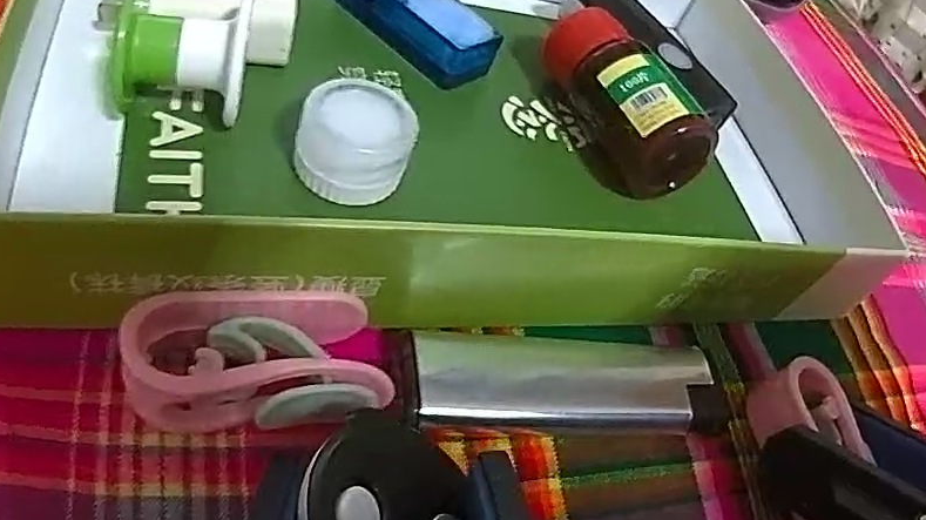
Q1. Plotting raw top-origin pixel (x, y) centers on a standard y-up chart, which point sits nearer the chart's bottom, the brown bottle at <628, 102> or the silver lighter?
A1. the brown bottle

Q2. After a left-right flip of the image, is the white cap at <357, 125> to the left or right of the brown bottle at <628, 102>?
A2. right

Q3. To have a horizontal scan of the image reach the brown bottle at <628, 102> only after the white cap at <357, 125>, should it begin at the right or left edge?
A3. left

Q4. If the image is revealed gradually from the bottom up, which of the blue drive or the white cap at <357, 125> appears last?
A4. the blue drive

Q5. As the camera sees it, on which side, left or right, is the blue drive free to be touched without a sideways swipe also catching the green-and-white spool?
A5. right

Q6. Suppose each object is pasted where the other one was. Is the blue drive now to the right or left of the green-and-white spool?
A6. left

